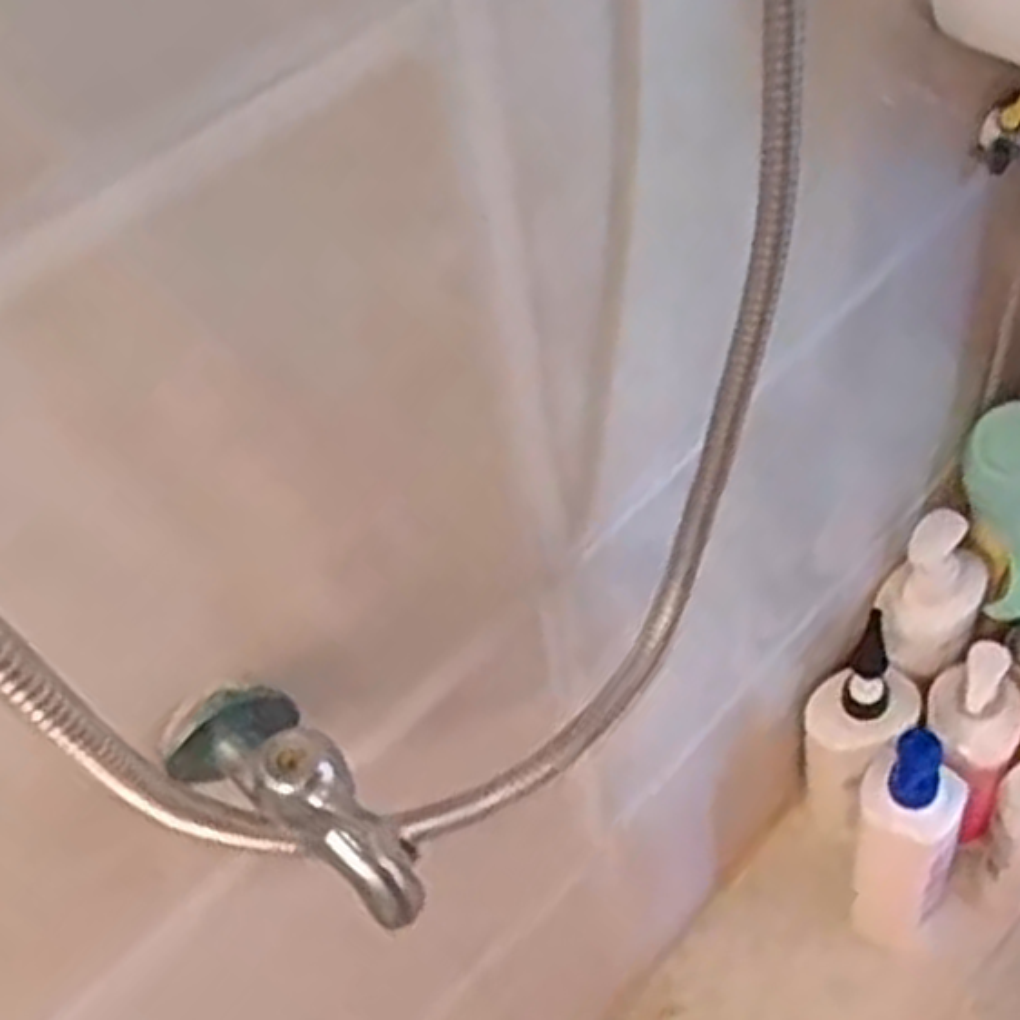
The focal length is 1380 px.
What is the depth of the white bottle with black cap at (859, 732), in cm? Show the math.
Edges: (874, 609), (832, 831)
True size ≈ 16.6 cm
Size in the image = √((874 − 832)² + (831 − 609)²) = 226 px
Depth = focal length × true size / size in the image = 1380 × 16.6 / 226 = 101.4 cm
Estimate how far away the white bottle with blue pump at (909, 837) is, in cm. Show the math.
Edges: (927, 729), (880, 944)
True size ≈ 15.5 cm
Size in the image = √((927 − 880)² + (944 − 729)²) = 220 px
Depth = focal length × true size / size in the image = 1380 × 15.5 / 220 = 97.2 cm
